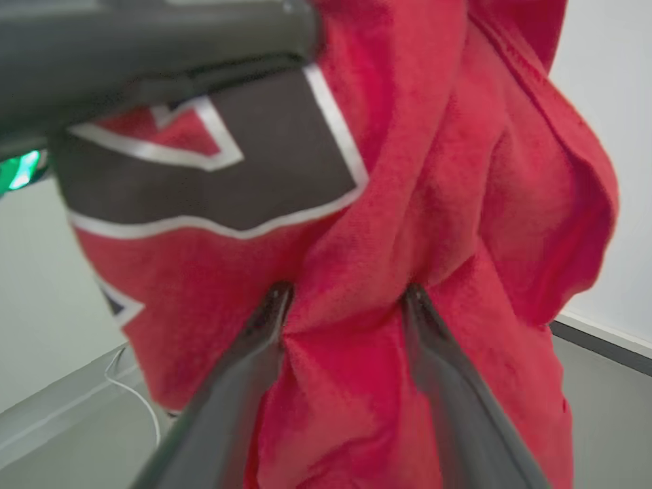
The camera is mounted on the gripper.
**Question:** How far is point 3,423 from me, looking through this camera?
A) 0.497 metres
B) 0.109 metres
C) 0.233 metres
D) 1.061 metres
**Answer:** A) 0.497 metres

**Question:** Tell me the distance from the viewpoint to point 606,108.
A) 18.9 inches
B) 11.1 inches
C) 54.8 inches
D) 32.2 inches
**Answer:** A) 18.9 inches

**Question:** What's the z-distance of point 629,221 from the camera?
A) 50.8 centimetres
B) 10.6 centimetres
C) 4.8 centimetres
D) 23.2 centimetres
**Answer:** A) 50.8 centimetres

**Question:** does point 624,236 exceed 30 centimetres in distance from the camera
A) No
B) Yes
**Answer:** B) Yes

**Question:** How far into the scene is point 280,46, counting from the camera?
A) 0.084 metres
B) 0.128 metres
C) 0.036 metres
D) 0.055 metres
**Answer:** A) 0.084 metres

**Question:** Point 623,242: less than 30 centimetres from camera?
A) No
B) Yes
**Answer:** A) No

